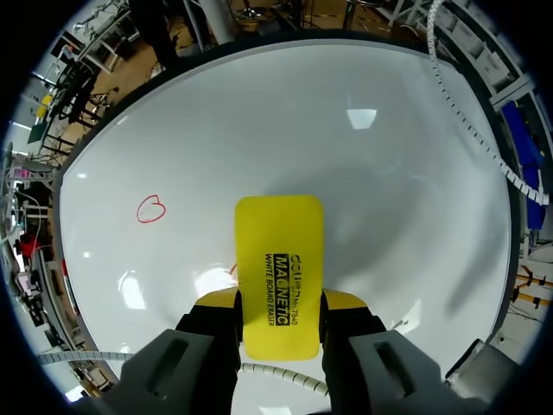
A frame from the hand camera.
From the lens, the spot at pixel (312, 92) is about 0.140 m away.
Relative to the camera, the spot at pixel (270, 136) sits at a depth of 0.141 m.
For the spot at pixel (327, 62) versus the spot at pixel (279, 246), the deeper object is the spot at pixel (327, 62).
The distance from the camera to the glossy whiteboard located at (389, 199) is 0.132 m.
Between the spot at pixel (417, 252) and the spot at pixel (299, 213), the lens is nearest to the spot at pixel (299, 213).
The spot at pixel (206, 148) lies at roughly 0.144 m from the camera.
A string stretched from the glossy whiteboard located at (389, 199) to the spot at pixel (327, 62) would measure 0.153 m.
